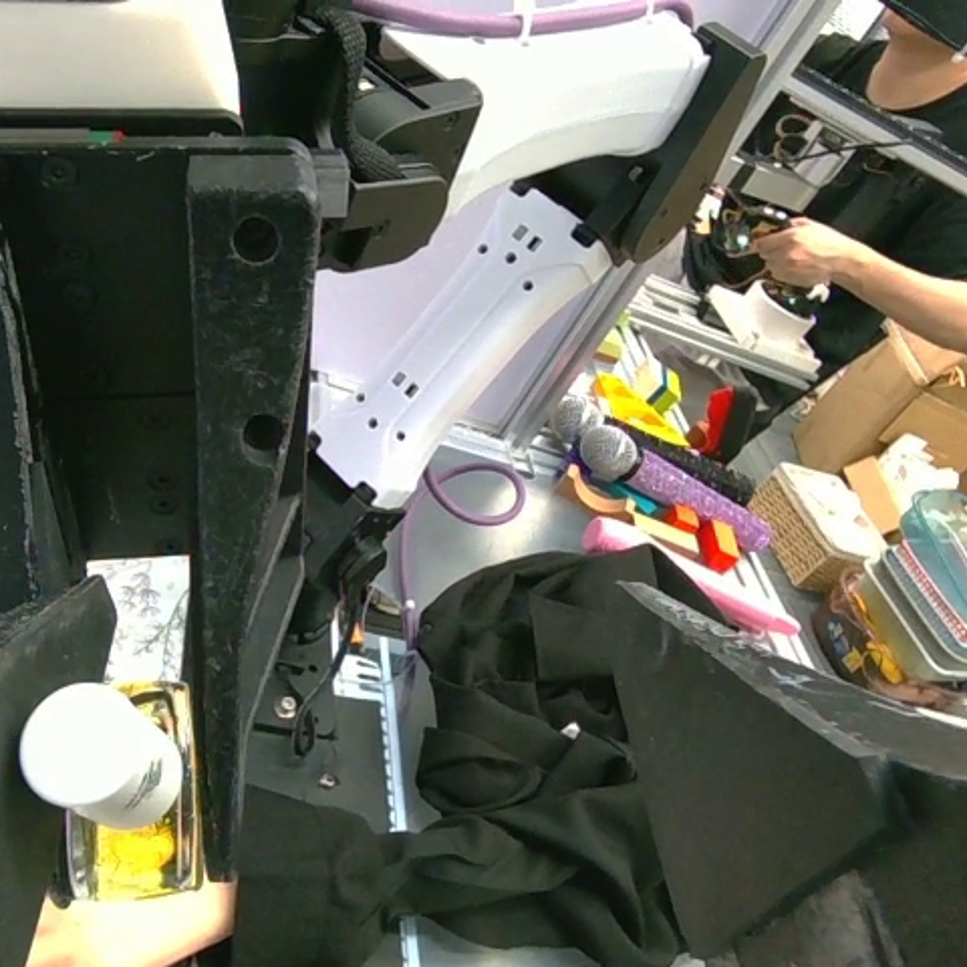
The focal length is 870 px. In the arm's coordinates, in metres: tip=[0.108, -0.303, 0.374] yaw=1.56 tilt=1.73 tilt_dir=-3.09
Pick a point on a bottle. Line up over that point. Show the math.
Bottle: at (103, 744)
Going straight down, the gripper lands: below the picture
Gap right in the picture ≈ -0.034 m
Gap up in the picture ≈ -0.037 m, after correcting for the viewing angle (in raw pixels, the point is above the landing spot)
Picture right, in the arm's axes = (cos(yaw), sin(yaw)) = (cos(1.56), sin(1.56)) = (0.011, 1.000)
Picture up, in the arm's axes = (-sin(yaw), cos(yaw)) = (-1.000, 0.011)
Move = gap right × picture right + gap up × picture up = -0.034 × (0.011, 1.000) + (-0.037) × (-1.000, 0.011) = (0.037, -0.034) m
Goal = tip + move = (0.108, -0.303) + (0.037, -0.034) = (0.145, -0.337) m
Length of the move = √(0.037² + (-0.034)²) = 0.050 m
Lined up before the move (within 0.02 m)? 0.050 ≥ 0.02, so no
